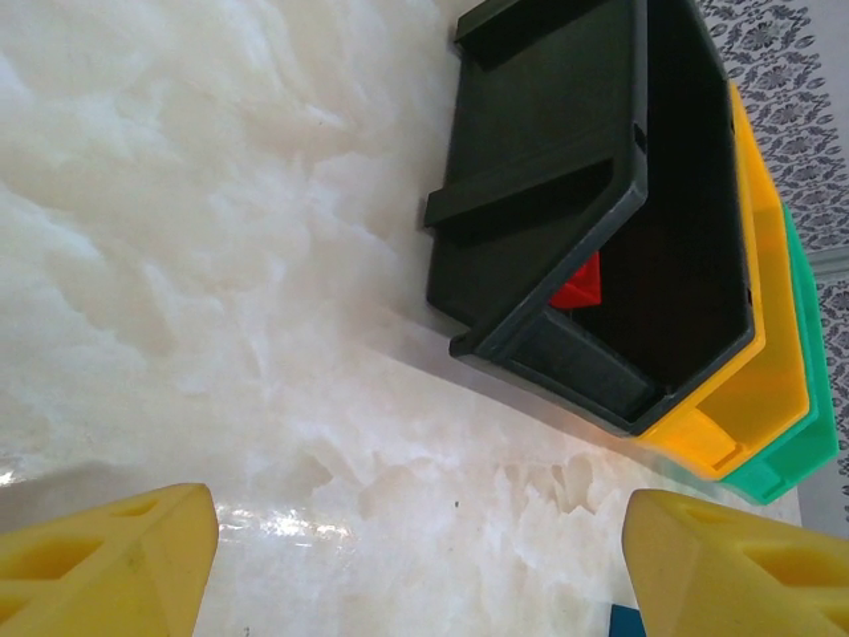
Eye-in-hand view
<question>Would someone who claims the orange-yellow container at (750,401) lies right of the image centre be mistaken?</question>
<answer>no</answer>
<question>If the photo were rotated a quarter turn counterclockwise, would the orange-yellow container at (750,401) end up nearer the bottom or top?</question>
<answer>top</answer>
